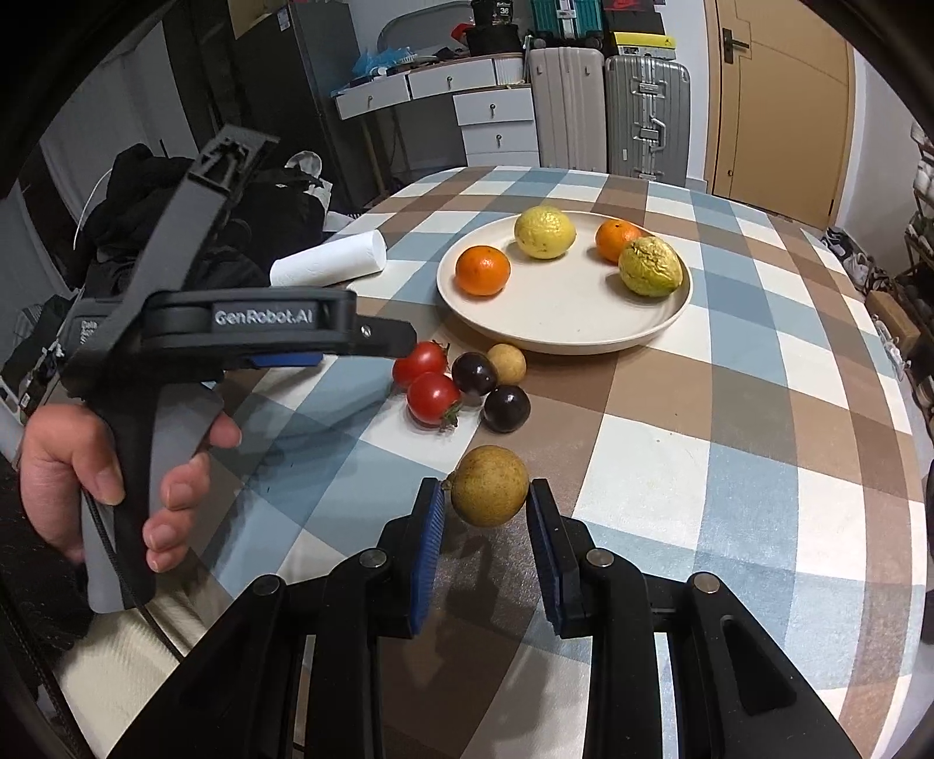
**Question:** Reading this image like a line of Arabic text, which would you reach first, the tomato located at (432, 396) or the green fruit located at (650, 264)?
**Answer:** The green fruit.

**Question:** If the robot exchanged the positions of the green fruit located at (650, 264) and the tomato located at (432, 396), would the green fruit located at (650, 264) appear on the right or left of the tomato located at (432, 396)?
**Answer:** Left.

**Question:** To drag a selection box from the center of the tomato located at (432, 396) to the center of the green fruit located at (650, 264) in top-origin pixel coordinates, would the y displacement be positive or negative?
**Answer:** Negative.

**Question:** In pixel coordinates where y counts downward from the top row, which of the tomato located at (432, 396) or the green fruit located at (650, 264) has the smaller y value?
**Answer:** The green fruit.

